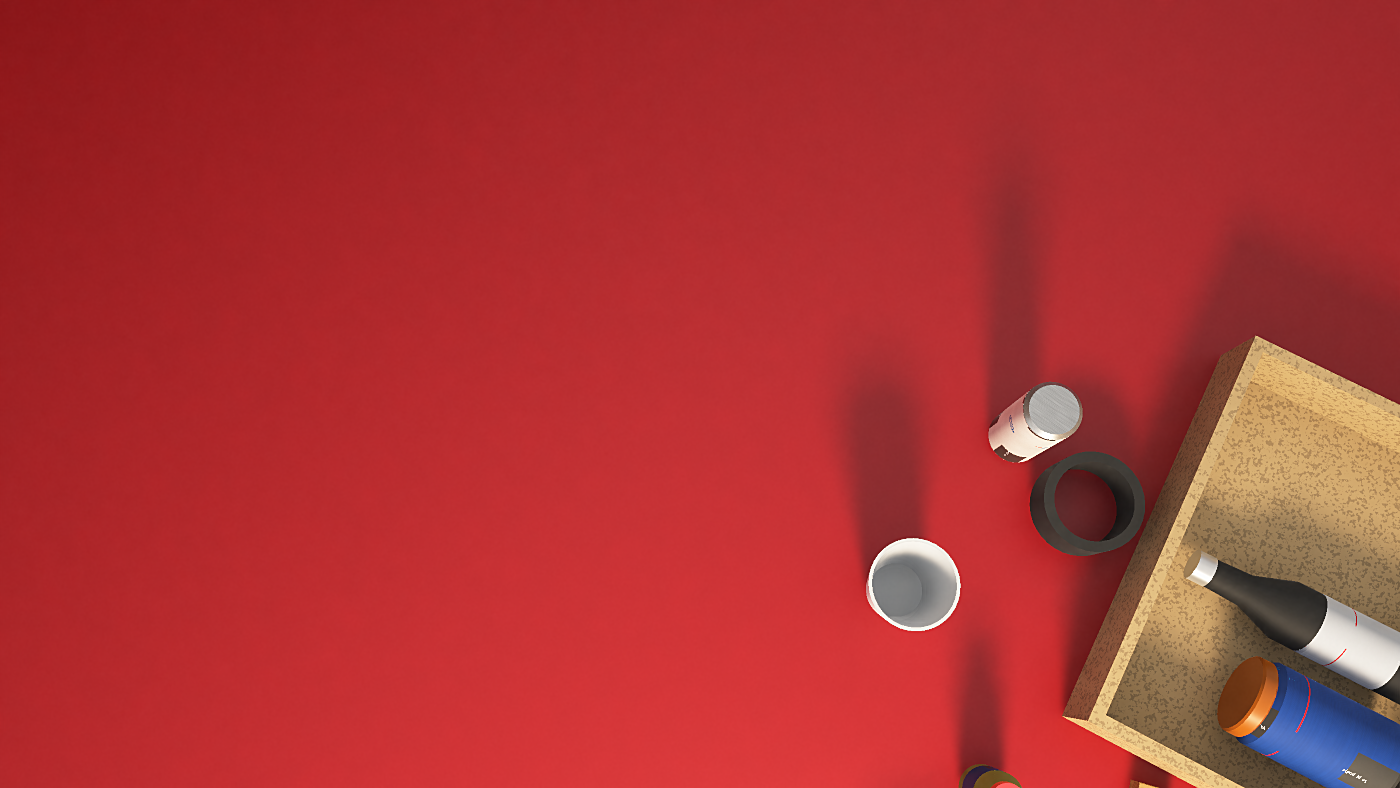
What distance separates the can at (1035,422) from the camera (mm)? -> 1014 mm
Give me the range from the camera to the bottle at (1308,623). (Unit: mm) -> 1047 mm
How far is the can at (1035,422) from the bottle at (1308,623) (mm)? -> 320 mm
